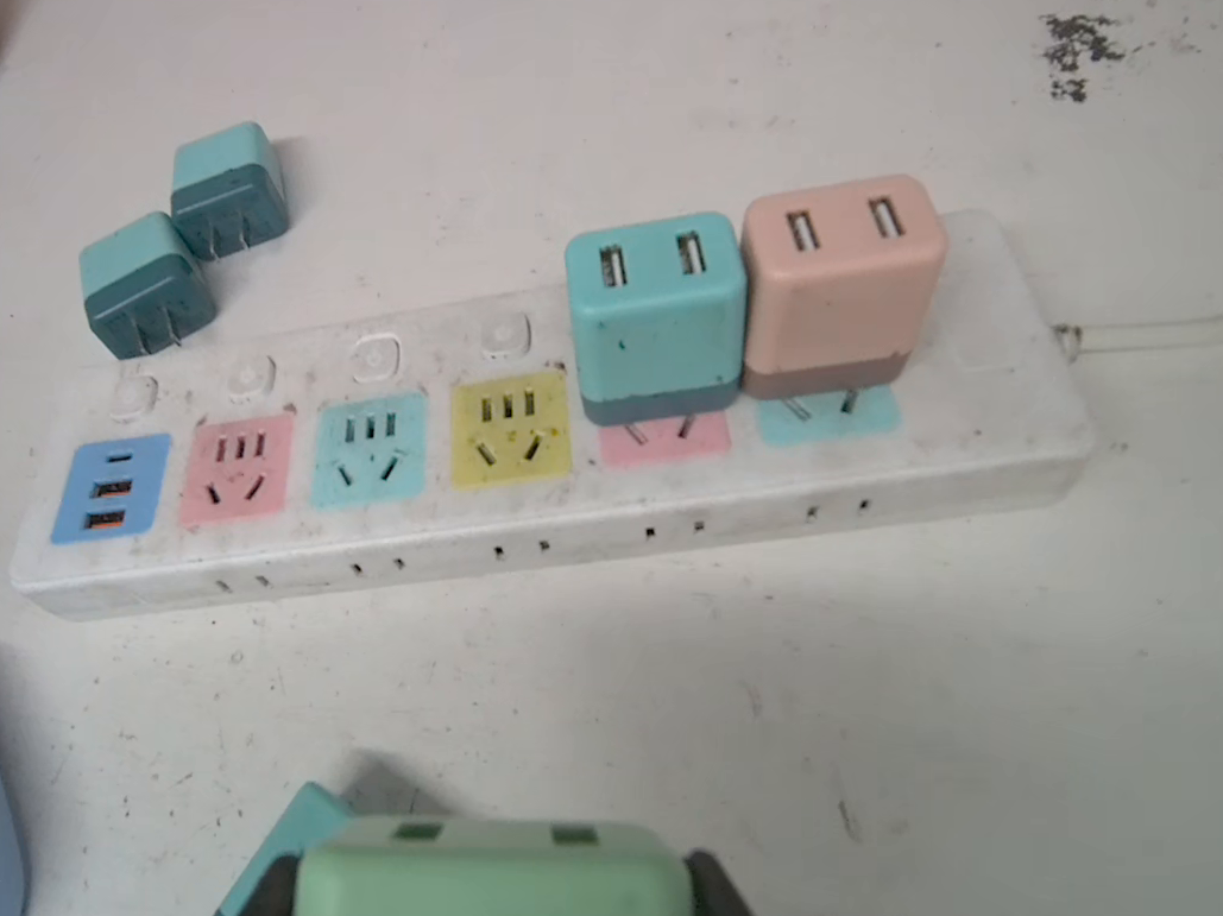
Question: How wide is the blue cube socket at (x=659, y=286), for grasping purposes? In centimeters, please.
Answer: 3.9

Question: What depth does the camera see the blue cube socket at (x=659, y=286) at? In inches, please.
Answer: 7.2

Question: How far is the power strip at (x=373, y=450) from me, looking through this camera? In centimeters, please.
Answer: 23.4

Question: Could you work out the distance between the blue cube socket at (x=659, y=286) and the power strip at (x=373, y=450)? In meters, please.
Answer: 0.096

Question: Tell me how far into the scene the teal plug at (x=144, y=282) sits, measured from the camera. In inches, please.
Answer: 11.9

